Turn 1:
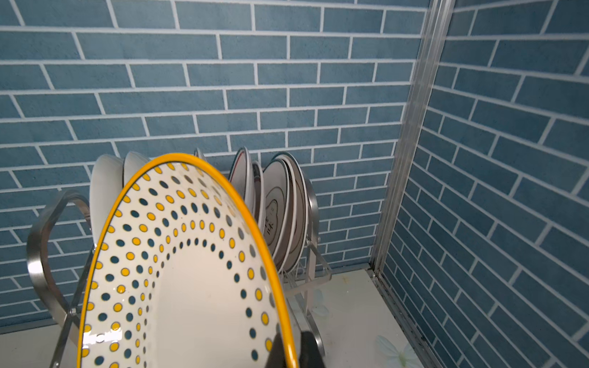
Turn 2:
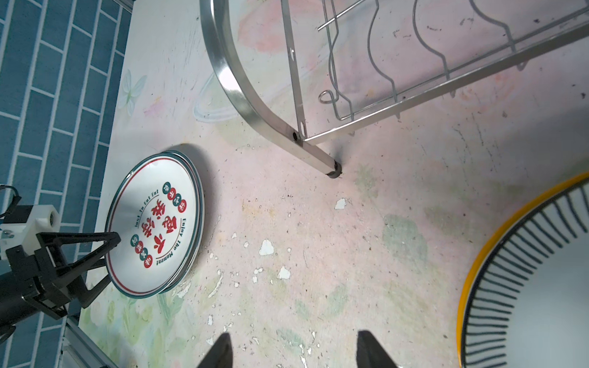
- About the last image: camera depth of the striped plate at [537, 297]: 13.9 cm
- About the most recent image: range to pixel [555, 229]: 13.0 cm
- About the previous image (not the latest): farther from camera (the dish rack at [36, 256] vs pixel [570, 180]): pixel [570, 180]
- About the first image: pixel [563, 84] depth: 33.6 cm
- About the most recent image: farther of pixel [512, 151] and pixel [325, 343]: pixel [325, 343]
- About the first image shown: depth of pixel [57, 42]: 39.5 cm
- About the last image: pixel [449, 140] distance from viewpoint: 20.5 cm
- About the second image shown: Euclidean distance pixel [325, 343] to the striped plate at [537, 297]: 16.3 cm
